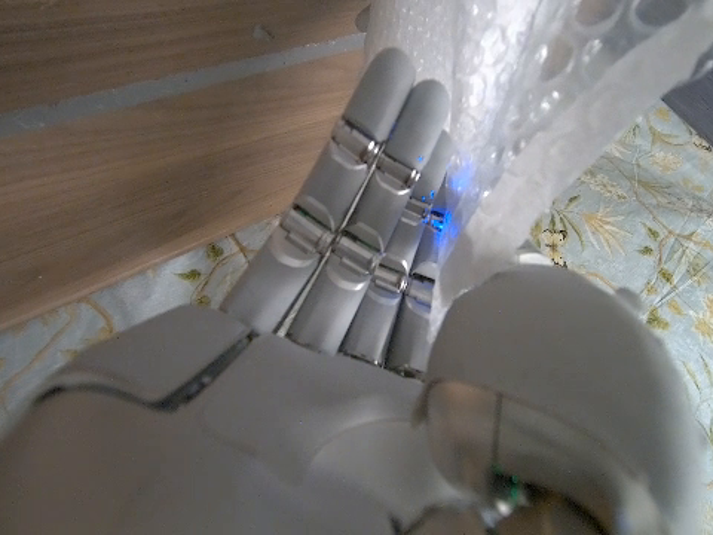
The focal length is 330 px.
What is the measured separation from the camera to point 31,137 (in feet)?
1.021

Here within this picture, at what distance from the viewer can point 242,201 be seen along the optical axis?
0.527 metres

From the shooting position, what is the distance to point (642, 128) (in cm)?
82.1

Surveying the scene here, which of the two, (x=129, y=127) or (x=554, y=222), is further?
(x=554, y=222)

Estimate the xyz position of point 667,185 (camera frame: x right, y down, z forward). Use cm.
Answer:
(72.2, -17.6, 71.9)

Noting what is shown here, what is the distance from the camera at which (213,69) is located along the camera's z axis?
1.158ft

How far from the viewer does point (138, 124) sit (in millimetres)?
352

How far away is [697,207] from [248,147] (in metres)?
0.907

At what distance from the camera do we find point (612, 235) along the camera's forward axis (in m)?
0.599

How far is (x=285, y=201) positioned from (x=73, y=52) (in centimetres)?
32.8

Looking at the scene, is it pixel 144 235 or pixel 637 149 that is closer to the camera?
pixel 144 235

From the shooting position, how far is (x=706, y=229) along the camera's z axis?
63.7 cm

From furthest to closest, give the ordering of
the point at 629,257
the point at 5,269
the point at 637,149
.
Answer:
the point at 637,149, the point at 629,257, the point at 5,269

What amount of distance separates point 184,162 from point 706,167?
1164 millimetres

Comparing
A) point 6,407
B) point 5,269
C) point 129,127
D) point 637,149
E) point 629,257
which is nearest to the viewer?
point 129,127

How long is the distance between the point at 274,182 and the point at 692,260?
801 millimetres

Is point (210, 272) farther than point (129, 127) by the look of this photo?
Yes

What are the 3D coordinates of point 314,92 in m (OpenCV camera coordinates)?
(-0.054, -0.212, 0.448)

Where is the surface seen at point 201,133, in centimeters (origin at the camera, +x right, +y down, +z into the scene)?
(-17.6, -14.2, 39.8)

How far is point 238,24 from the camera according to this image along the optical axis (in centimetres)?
33.4

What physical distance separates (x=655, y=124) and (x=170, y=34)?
3.590ft

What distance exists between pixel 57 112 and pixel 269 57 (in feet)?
0.647

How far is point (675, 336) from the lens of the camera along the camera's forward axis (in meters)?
0.542
